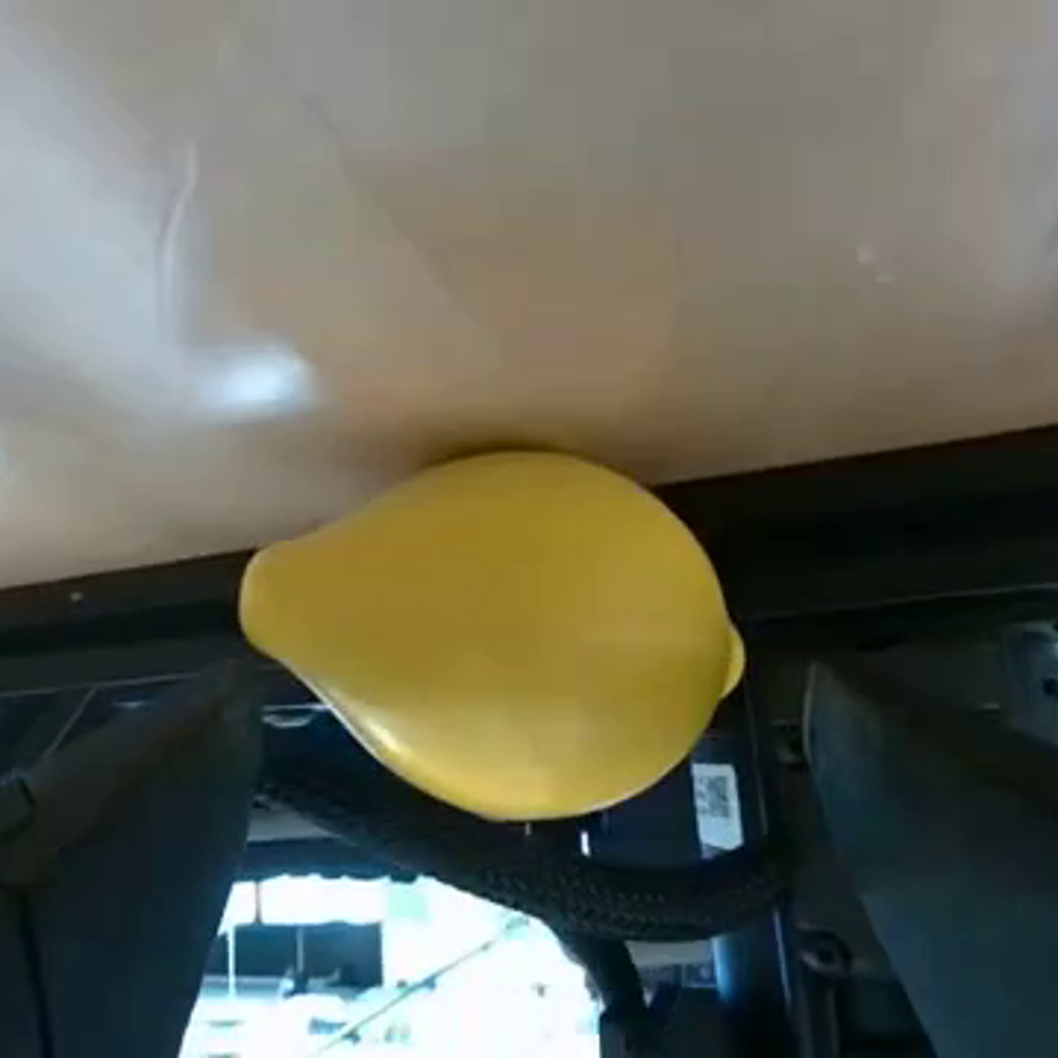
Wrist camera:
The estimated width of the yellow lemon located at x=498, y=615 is 4.6 centimetres.
